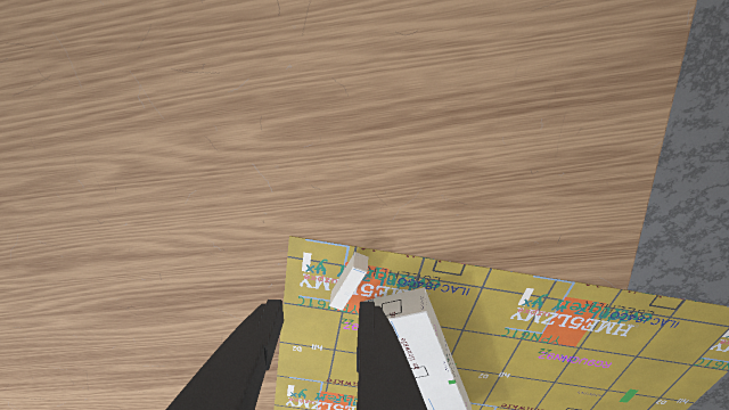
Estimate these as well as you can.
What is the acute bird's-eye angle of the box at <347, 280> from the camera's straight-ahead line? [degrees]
21

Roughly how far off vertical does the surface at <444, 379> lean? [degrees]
90

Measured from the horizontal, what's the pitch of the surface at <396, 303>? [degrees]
90

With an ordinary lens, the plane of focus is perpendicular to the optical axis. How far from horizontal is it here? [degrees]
35

